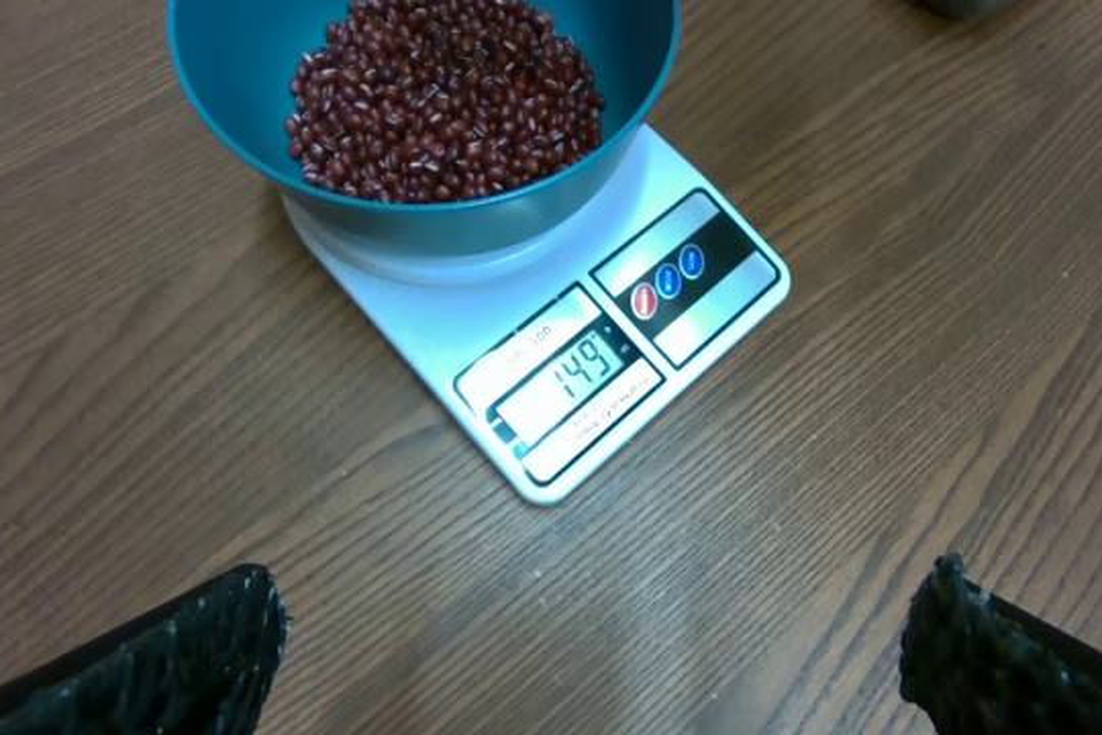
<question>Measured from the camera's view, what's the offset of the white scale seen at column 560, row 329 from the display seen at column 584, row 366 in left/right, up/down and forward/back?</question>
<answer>Left 1.0 centimeters; up 1.5 centimeters; forward 0.2 centimeters.</answer>
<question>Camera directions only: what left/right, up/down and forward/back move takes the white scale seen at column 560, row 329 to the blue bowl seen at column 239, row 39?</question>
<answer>Left 11.5 centimeters; up 10.4 centimeters; back 3.1 centimeters.</answer>
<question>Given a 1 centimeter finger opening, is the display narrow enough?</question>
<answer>Nope.</answer>
